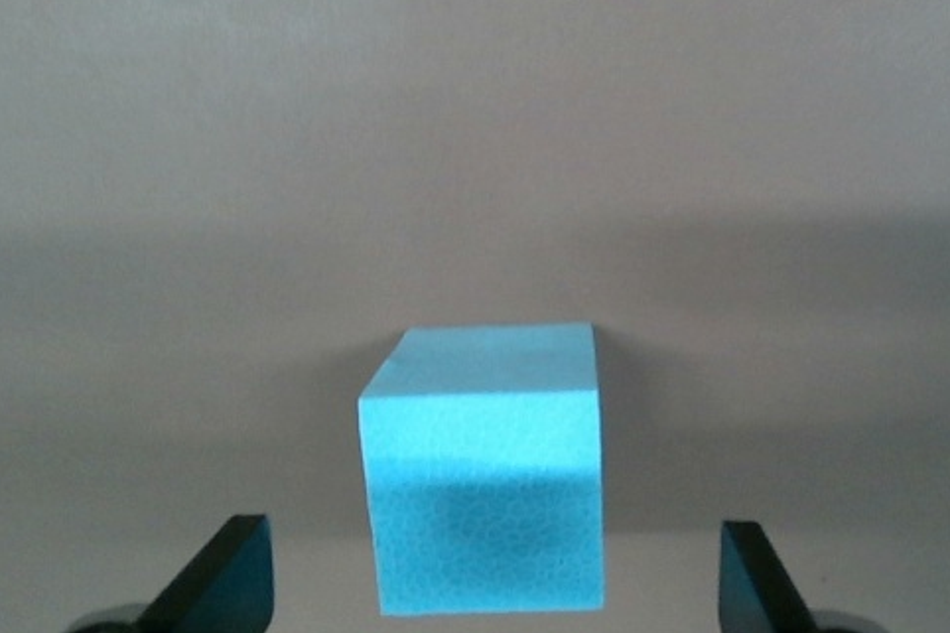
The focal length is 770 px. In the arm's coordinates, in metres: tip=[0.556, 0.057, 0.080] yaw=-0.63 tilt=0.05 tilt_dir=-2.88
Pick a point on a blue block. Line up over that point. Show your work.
Blue block: pixel (479, 419)
Spot straight below the gripper: (510, 491)
Error right in the image ≈ -0.007 m
Error up in the image ≈ 0.018 m
Image right, in the arm's axes = (cos(yaw), sin(yaw)) = (cos(-0.63), sin(-0.63)) = (0.808, -0.589)
Image up, in the arm's axes = (-sin(yaw), cos(yaw)) = (0.589, 0.808)
Move = error right * image right + error up * image up = -0.007 * (0.808, -0.589) + 0.018 * (0.589, 0.808) = (0.005, 0.019) m
Goal = tip + move = (0.556, 0.057) + (0.005, 0.019) = (0.561, 0.076) m
Length of the move = sqrt(0.005^2 + 0.019^2) = 0.01965 m
Lined up before moving (within 0.02 m)? 0.01965 < 0.02, so yes
